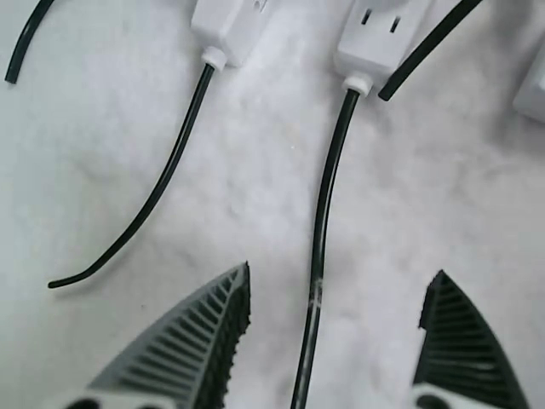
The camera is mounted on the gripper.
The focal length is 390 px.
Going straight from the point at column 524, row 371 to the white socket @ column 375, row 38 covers 0.130 m.
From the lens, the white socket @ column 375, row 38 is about 0.141 m away.
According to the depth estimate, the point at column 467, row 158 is 0.146 m from the camera.
